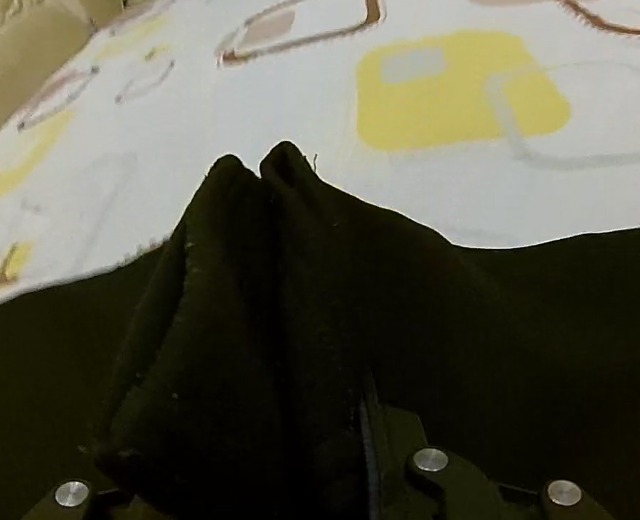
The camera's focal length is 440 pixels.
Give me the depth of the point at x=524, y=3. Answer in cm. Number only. 43.0
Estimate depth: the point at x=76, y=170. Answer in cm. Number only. 52.3
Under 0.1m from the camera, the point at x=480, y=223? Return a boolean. False
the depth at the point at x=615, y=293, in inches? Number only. 6.9
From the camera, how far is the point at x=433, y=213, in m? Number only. 0.264
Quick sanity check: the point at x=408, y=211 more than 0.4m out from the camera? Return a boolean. False
